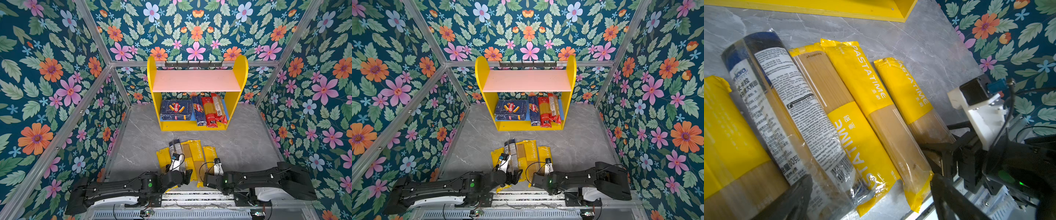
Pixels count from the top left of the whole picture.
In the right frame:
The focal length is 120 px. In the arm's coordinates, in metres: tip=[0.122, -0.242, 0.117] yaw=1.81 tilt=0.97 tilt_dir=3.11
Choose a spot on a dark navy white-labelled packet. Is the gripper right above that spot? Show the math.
Dark navy white-labelled packet: at (767, 106)
Spot straight below the gripper: (851, 179)
Gap right in the picture ≈ -0.111 m
Gap up in the picture ≈ 0.077 m
Picture right, in the arm's axes = (cos(yaw), sin(yaw)) = (cos(1.81), sin(1.81)) = (-0.237, 0.972)
Picture up, in the arm's axes = (-sin(yaw), cos(yaw)) = (-0.972, -0.237)
Move = gap right × picture right + gap up × picture up = -0.111 × (-0.237, 0.972) + 0.077 × (-0.972, -0.237) = (-0.049, -0.126) m
Target = tip + move = (0.122, -0.242) + (-0.049, -0.126) = (0.073, -0.368) m
Distance to move = √((-0.049)² + (-0.126)²) = 0.135 m
Lined up (within 0.02 m)? 0.135 ≥ 0.02, so no
